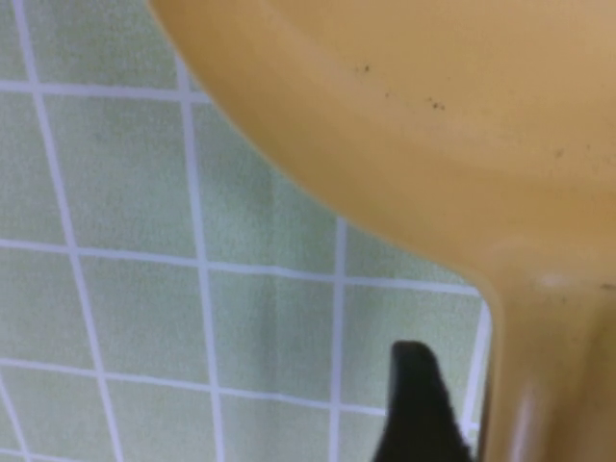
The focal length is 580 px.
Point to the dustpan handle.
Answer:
[553,386]

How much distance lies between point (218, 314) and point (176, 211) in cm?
4.1

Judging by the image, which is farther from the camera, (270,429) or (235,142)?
(270,429)

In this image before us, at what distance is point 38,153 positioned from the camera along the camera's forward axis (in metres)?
0.191

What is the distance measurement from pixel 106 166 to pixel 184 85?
41mm

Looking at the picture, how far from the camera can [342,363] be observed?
0.203 meters

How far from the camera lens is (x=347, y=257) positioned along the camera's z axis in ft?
0.596

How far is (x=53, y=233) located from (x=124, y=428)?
92mm

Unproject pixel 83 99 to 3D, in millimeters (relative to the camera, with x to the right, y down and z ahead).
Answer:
(-67, -42, 178)

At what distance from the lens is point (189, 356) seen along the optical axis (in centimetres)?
21.9

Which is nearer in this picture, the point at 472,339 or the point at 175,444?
the point at 472,339

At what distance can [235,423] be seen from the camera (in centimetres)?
23.0

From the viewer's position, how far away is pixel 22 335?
234 millimetres

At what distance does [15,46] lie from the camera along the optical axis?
0.574 feet

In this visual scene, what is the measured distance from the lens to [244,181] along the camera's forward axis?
17.8 cm

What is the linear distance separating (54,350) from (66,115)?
0.101 meters

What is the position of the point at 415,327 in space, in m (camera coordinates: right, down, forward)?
(0.036, 0.029, 0.189)
